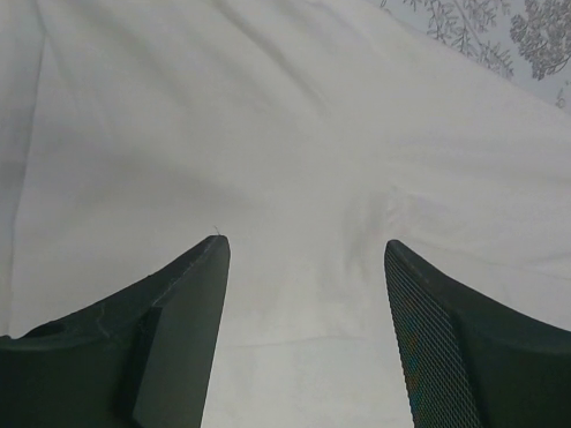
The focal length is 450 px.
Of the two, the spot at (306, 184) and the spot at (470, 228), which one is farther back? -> the spot at (470, 228)
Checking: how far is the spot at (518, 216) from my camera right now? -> 29.9 cm
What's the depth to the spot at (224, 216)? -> 23.7 cm
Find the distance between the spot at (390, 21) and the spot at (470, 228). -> 13.9 cm
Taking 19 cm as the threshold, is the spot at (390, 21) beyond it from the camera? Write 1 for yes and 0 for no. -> 1
